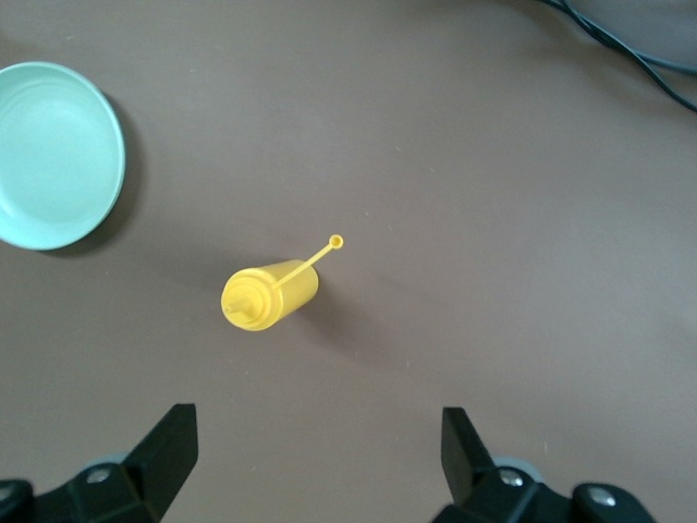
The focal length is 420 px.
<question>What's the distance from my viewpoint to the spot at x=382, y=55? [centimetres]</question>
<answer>The depth is 42.8 centimeters.</answer>
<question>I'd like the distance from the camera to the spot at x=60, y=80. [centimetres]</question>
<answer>Close to 45.2 centimeters.</answer>
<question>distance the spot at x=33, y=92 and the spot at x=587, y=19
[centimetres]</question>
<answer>Approximately 58.4 centimeters.</answer>
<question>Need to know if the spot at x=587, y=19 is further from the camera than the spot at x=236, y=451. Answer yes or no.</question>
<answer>No.</answer>
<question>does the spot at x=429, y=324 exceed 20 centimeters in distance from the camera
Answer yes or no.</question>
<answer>Yes.</answer>
